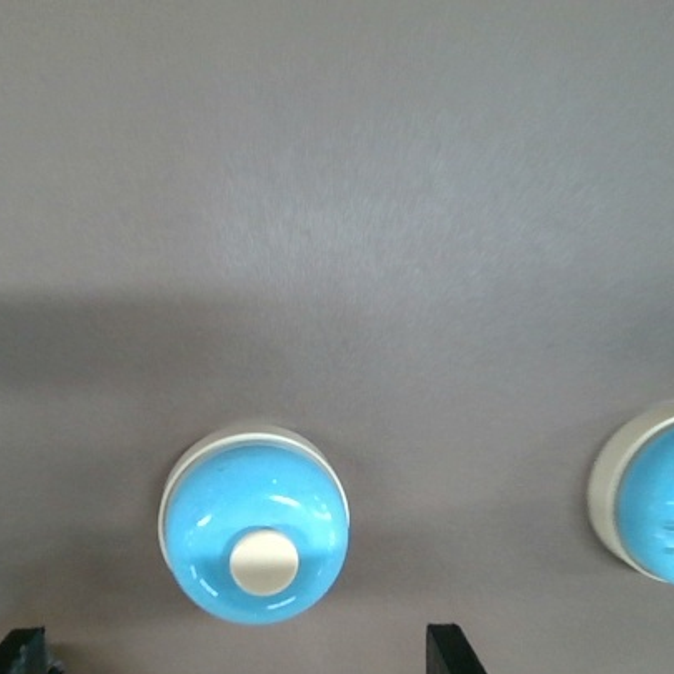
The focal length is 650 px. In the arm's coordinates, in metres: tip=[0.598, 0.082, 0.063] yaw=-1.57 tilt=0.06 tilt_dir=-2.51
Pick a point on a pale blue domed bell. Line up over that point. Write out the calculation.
Pale blue domed bell: pixel (253, 508)
Going straight down, the gripper lands at: (237, 591)
Gap right in the picture ≈ 0.005 m
Gap up in the picture ≈ 0.023 m
Picture right, in the arm's axes = (cos(yaw), sin(yaw)) = (cos(-1.57), sin(-1.57)) = (0.001, -1.000)
Picture up, in the arm's axes = (-sin(yaw), cos(yaw)) = (1.000, 0.001)
Move = gap right × picture right + gap up × picture up = 0.005 × (0.001, -1.000) + 0.023 × (1.000, 0.001) = (0.023, -0.005) m
Goal = tip + move = (0.598, 0.082) + (0.023, -0.005) = (0.621, 0.077) m
Length of the move = √(0.023² + (-0.005)²) = 0.024 m
Already lined up (within 0.02 m)? 0.024 ≥ 0.02, so no
